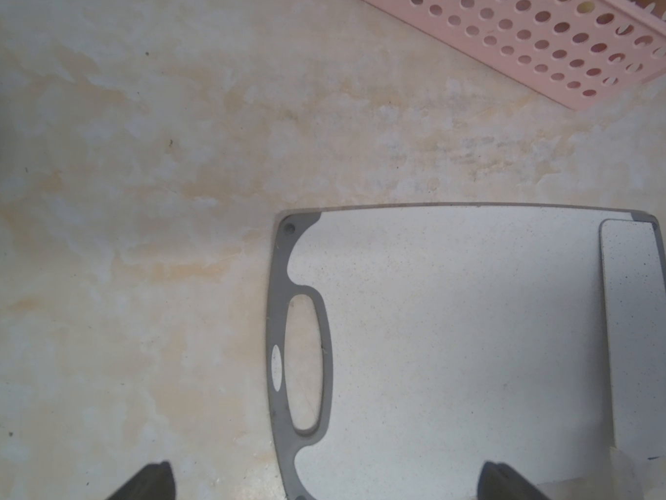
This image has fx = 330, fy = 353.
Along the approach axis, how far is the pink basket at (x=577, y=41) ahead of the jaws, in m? 0.186
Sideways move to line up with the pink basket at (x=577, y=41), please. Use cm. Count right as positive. 16.9
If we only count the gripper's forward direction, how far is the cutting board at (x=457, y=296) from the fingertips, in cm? 15.3
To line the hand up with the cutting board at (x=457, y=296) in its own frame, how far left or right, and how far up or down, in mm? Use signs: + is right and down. 110, 37
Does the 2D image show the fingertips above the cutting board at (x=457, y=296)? no
